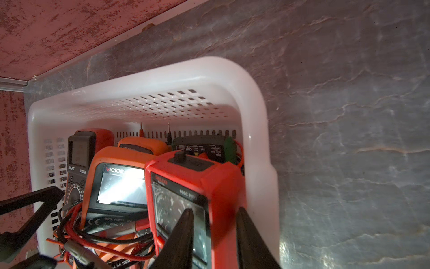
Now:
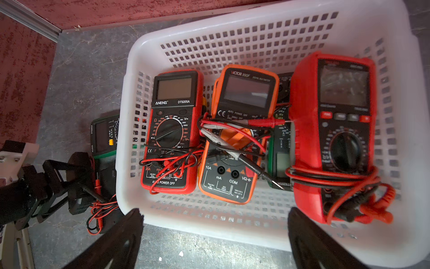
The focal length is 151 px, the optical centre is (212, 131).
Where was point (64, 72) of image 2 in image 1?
hidden
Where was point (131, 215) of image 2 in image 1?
on the gripper
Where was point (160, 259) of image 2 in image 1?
out of view
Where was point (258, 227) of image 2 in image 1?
out of view
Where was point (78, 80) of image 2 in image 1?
hidden
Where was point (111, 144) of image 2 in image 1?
hidden
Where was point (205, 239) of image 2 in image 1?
out of view
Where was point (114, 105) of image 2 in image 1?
hidden
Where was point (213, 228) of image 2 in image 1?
out of view
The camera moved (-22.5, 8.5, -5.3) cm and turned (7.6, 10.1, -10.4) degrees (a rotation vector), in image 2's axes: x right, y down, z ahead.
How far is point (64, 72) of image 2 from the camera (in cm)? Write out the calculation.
In image 1: hidden, so can't triangulate
Depth ≈ 45.0 cm
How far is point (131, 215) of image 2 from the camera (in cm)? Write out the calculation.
In image 1: it moves with the camera, so can't triangulate
Depth ≈ 8.6 cm
